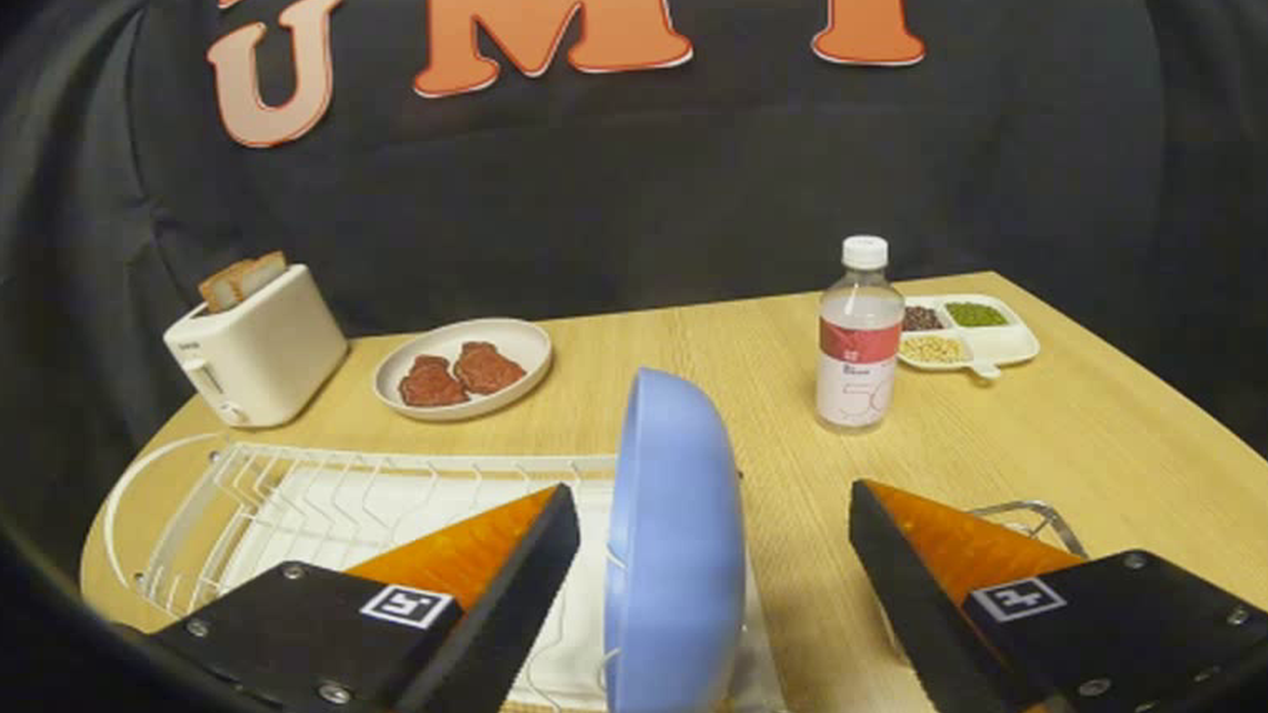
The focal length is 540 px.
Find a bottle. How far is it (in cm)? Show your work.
Location: (858, 343)
Edges: (819, 327), (900, 339)
Apparent size = √((900 - 819)² + (339 - 327)²) = 82 px
Real size ≈ 5.8 cm
Distance = focal length × real size / apparent size = 540 × 5.8 / 82 = 38.2 cm
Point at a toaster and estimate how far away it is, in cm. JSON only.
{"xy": [256, 351], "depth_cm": 43.9}
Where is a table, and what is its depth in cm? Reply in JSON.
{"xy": [1114, 452], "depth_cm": 32.2}
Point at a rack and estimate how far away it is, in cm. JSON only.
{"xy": [285, 494], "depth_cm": 34.8}
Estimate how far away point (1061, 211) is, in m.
0.649
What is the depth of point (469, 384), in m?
0.513
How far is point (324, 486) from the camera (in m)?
0.361
